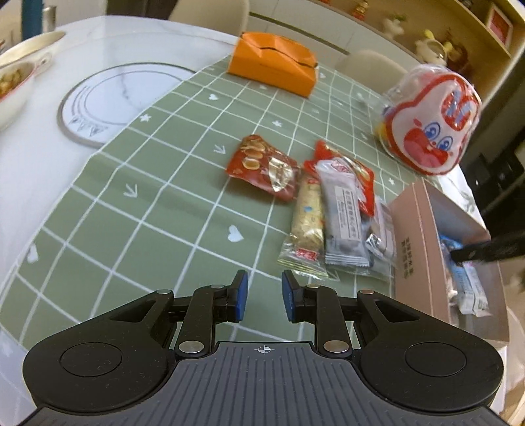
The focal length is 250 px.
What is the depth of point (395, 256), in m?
0.243
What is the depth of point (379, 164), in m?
0.362
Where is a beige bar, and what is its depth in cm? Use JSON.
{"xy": [307, 226], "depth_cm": 21.0}
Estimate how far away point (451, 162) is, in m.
0.371
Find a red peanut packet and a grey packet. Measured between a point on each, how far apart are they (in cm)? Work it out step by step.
Red peanut packet: at (262, 167), depth ≈ 24.3 cm
Grey packet: at (343, 223), depth ≈ 21.7 cm
Difference in the image plane ≈ 9.2 cm
Depth difference = 24.3 - 21.7 = 2.6 cm
Distance = √(difference in the image plane² + depth difference²) = √(9.2² + 2.6²) = 9.6 cm
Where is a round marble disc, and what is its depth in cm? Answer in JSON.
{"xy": [115, 102], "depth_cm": 25.8}
